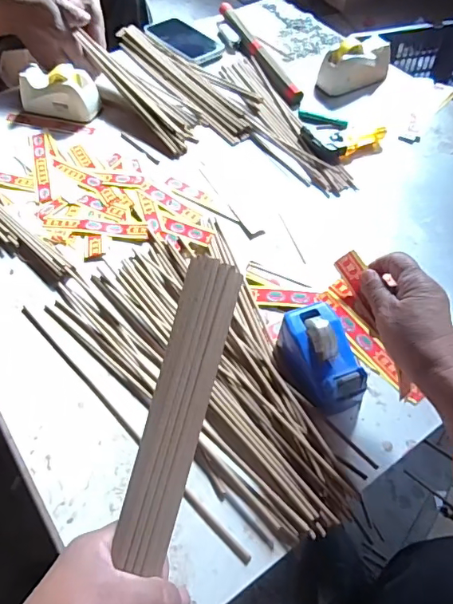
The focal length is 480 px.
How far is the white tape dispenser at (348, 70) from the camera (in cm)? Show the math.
Edge pixels: (316, 77), (390, 51)
Real span: about 12.7 cm
Span in the image = sqrt((390 - 316)^2 + (77 - 51)^2) = 78 px
Depth = focal length * real span / span in the image = 480 * 12.7 / 78 = 78.2 cm
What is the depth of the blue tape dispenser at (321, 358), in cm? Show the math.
Edge pixels: (293, 309), (345, 410)
Real span: about 11.2 cm
Span in the image = sqrt((345 - 293)^2 + (410 - 309)^2) = 114 px
Depth = focal length * real span / span in the image = 480 * 11.2 / 114 = 47.2 cm
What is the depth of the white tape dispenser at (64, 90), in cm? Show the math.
Edge pixels: (19, 83), (100, 100)
Real span: about 12.9 cm
Span in the image = sqrt((100 - 19)^2 + (100 - 83)^2) = 83 px
Depth = focal length * real span / span in the image = 480 * 12.9 / 83 = 74.6 cm
